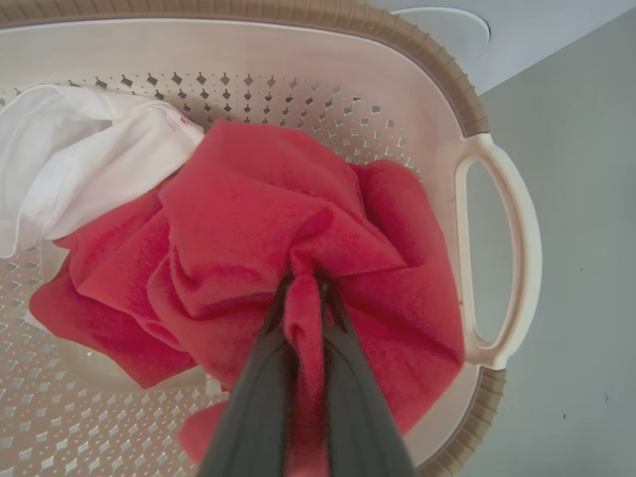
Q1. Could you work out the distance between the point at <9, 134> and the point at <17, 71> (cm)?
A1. 3.5 centimetres.

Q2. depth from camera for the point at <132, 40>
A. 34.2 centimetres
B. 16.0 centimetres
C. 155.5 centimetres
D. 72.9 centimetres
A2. B. 16.0 centimetres

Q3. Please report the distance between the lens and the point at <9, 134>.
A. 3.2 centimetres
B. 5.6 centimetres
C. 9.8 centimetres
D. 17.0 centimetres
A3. D. 17.0 centimetres

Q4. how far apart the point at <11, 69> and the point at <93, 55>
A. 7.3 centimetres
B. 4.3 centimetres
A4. B. 4.3 centimetres

